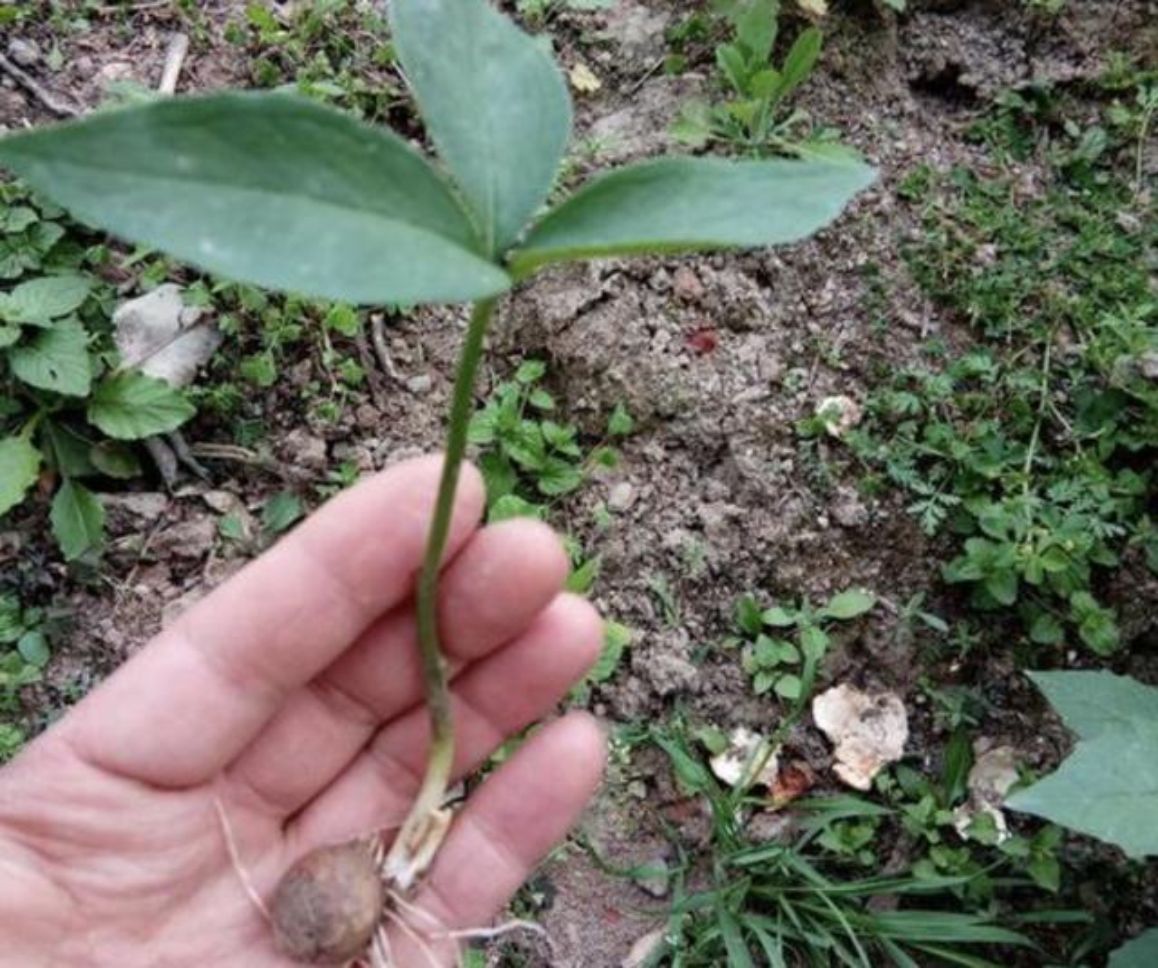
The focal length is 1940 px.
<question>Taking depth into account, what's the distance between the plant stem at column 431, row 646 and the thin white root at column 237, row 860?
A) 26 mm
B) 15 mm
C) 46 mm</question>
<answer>C</answer>
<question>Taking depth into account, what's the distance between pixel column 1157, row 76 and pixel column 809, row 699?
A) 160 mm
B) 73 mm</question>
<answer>A</answer>
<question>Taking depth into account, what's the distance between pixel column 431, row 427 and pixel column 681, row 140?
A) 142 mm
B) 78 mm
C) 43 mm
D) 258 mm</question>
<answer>B</answer>
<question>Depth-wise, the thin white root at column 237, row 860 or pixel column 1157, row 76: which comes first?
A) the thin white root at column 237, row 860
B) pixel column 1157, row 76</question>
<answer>A</answer>
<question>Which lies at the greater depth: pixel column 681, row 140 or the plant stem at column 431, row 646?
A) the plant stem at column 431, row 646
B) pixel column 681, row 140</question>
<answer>B</answer>
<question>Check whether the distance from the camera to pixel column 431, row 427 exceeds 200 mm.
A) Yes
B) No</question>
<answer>A</answer>
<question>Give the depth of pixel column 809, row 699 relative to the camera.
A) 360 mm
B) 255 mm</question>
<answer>A</answer>
